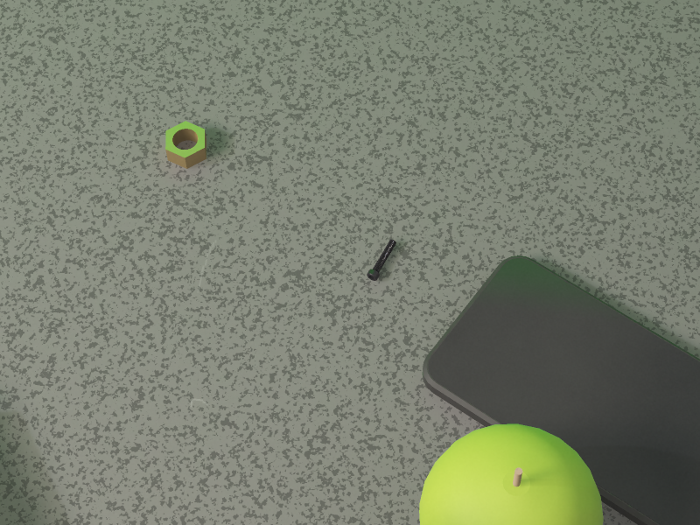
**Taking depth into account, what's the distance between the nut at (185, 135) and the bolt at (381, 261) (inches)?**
Approximately 4.0 in.

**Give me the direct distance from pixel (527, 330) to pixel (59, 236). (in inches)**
Approximately 7.6 in.

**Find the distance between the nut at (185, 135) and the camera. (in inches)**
Approximately 26.0 in.

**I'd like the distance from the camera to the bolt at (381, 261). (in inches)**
Approximately 24.8 in.

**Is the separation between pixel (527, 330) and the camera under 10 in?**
No.

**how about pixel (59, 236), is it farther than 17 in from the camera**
Yes.

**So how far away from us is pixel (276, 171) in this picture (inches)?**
Approximately 25.8 in.

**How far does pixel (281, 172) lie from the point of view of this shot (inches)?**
Approximately 25.8 in.

